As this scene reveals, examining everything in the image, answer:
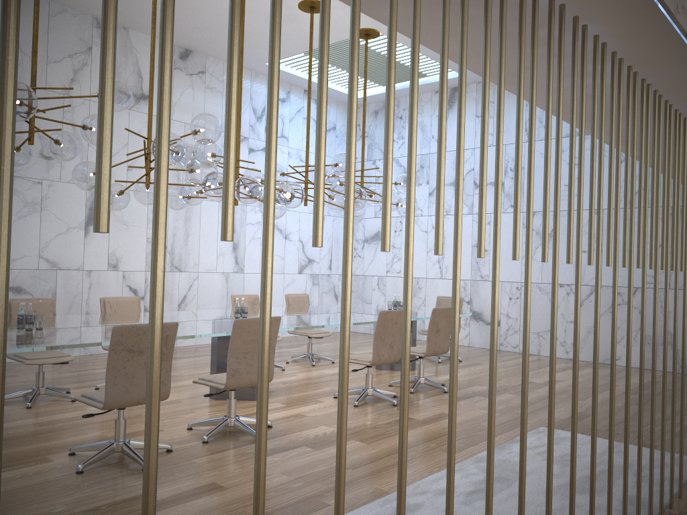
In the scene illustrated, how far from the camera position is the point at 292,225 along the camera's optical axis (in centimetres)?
1187

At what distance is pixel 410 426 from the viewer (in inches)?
212

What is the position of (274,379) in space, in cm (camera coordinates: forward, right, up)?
(736, -86, -151)

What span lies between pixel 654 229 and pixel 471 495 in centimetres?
193

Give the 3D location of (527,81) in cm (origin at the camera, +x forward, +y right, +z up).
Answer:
(334, 103, 99)

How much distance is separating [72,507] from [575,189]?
892 cm

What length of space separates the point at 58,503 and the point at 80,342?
110 centimetres

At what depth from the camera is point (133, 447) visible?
431 cm

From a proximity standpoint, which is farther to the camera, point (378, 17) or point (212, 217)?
point (212, 217)

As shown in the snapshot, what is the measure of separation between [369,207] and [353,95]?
457 inches

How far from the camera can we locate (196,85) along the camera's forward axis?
1012 centimetres

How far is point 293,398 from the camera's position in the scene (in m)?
6.36

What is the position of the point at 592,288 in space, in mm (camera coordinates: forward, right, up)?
(9745, 4082, -511)

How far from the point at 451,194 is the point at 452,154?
2.54 feet

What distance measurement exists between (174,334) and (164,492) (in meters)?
1.08

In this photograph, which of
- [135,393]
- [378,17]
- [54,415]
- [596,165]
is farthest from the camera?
[596,165]

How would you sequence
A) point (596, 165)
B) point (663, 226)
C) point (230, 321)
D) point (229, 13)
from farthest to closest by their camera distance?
1. point (596, 165)
2. point (230, 321)
3. point (663, 226)
4. point (229, 13)

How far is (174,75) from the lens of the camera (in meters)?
9.81

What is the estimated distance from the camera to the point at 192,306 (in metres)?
10.1

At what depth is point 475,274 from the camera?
36.6 ft

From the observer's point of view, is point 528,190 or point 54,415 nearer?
point 528,190

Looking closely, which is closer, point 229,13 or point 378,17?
point 229,13

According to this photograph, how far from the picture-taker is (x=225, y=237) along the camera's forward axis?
108 cm
